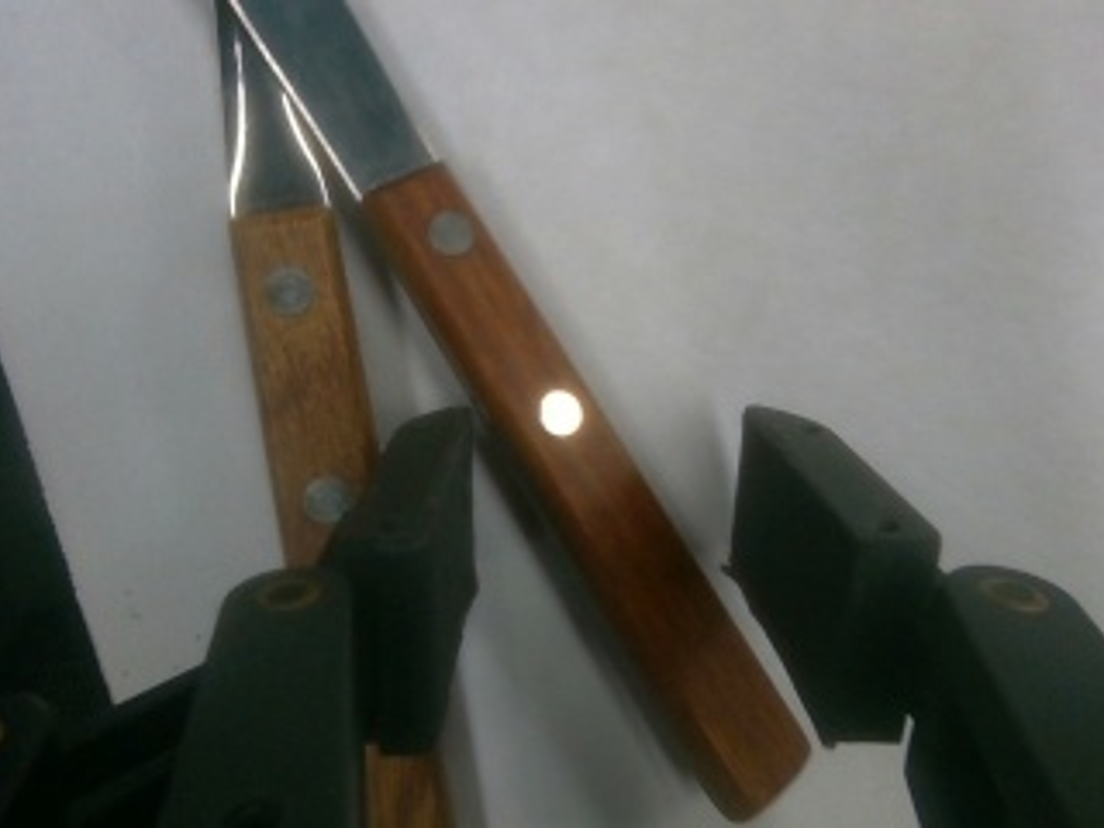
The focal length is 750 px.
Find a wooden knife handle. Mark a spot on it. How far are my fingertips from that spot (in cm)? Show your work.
Where the fingertips would meet: pixel (600, 458), depth ≈ 11.2 cm
Wooden knife handle: pixel (705, 681), depth ≈ 9.9 cm
Forward = object depth - fingertip depth = 9.9 - 11.2 = -1.3 cm
Right of the fingertips ≈ 1.3 cm
Down from the fingertips ≈ 2.9 cm
Straight-line distance = √(forward² + right² + down²) = √((-1.3)² + 1.3² + 2.9²) = 3.4 cm
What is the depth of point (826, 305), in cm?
11.7
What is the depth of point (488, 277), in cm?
10.3
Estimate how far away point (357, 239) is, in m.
0.11
